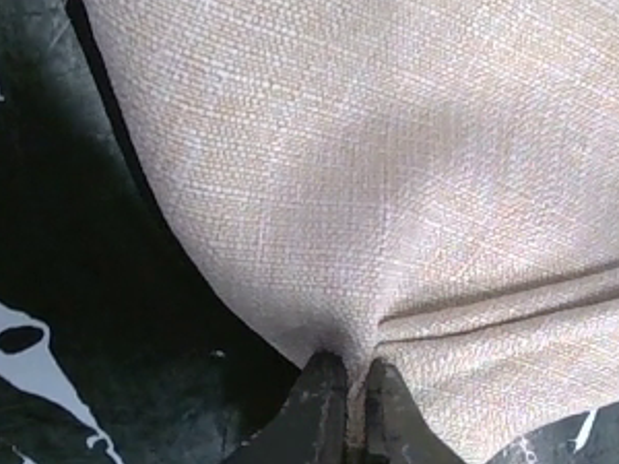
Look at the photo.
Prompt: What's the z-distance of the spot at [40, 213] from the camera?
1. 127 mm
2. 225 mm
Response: 1

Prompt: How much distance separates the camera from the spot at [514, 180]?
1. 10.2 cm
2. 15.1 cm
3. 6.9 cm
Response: 2

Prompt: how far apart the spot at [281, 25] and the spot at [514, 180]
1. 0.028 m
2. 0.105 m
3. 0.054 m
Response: 3

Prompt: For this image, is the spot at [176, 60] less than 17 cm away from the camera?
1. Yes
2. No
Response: 1

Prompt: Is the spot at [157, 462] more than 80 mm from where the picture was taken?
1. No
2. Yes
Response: 2

